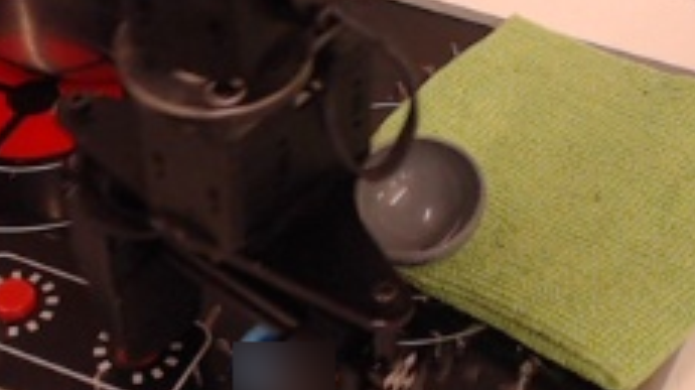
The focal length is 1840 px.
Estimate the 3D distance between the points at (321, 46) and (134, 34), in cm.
4.0
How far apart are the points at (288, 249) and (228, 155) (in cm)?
3.0
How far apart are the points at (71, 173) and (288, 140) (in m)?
0.075
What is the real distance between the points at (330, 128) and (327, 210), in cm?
1.8
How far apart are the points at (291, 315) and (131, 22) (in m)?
0.079
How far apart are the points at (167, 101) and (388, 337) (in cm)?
7.2
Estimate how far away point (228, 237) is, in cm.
39.2
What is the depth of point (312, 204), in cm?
40.3
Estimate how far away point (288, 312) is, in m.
0.407
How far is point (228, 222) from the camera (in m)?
0.388
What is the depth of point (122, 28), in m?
0.376
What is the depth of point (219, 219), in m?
0.390
